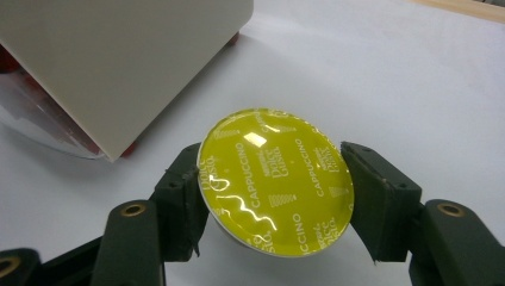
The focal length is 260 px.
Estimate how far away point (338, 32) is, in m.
0.227
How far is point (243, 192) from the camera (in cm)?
8.4
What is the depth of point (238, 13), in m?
0.196
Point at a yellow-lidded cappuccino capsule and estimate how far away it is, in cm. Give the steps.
Pixel: (274, 176)
Edges: (217, 124), (334, 241)
Size in pixels = √((334 - 217)² + (241 - 124)²) = 165 px
Actual size ≈ 5.6 cm
Distance from the camera = focal length × actual size / size in pixels = 260 × 5.6 / 165 = 8.8 cm
